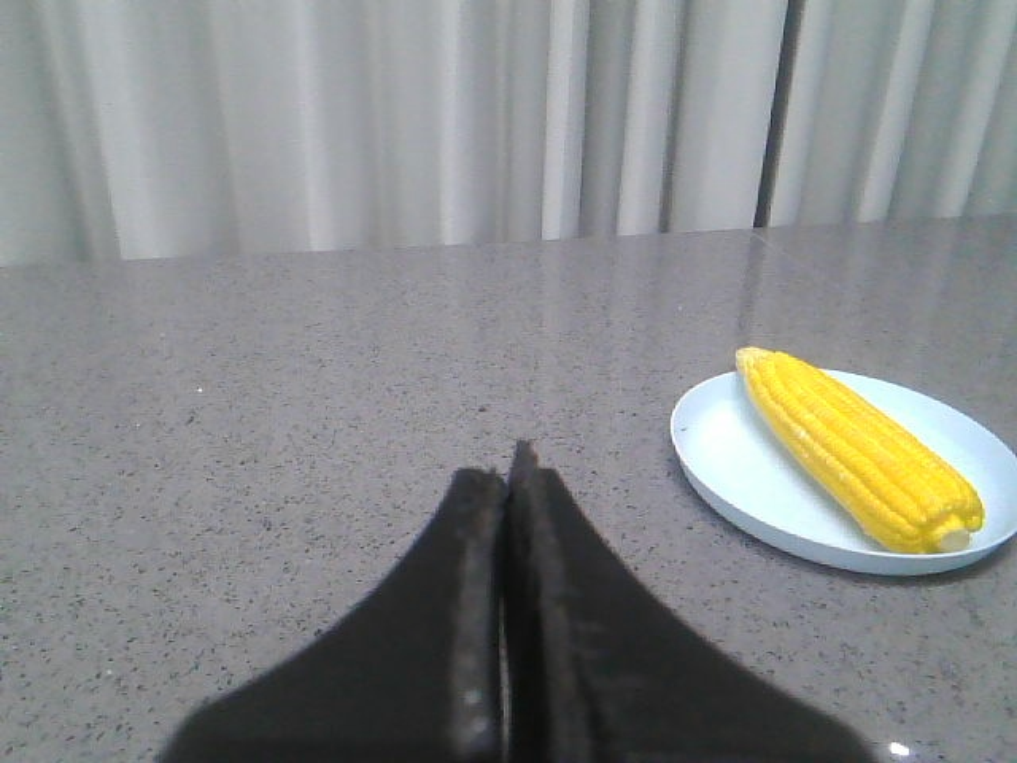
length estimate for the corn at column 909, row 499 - 6.6 in.
